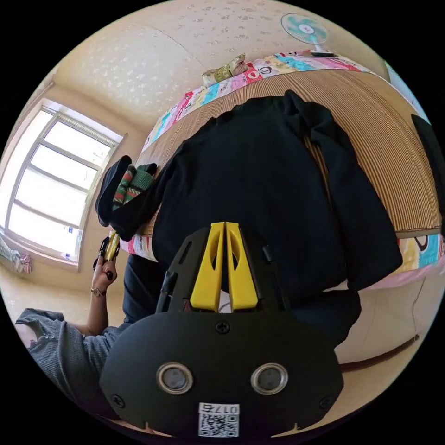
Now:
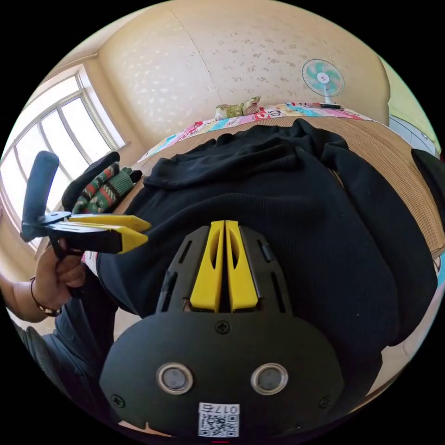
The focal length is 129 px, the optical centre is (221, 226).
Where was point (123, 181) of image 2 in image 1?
[144, 178]
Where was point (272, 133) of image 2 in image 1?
[267, 107]
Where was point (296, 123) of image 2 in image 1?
[287, 95]
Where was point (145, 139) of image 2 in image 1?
[140, 125]
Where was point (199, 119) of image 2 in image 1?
[188, 89]
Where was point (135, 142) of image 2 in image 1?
[131, 131]
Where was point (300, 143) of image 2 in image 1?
[291, 123]
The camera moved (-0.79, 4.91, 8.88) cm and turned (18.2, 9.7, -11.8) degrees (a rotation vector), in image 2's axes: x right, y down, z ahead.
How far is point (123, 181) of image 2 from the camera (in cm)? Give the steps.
Same point in image 1: (144, 178)
Lens distortion: too large to triangulate
Estimated depth ≈ 43.3 cm
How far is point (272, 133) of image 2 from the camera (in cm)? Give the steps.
Same point in image 1: (267, 107)
Lens distortion: too large to triangulate
Estimated depth ≈ 31.6 cm
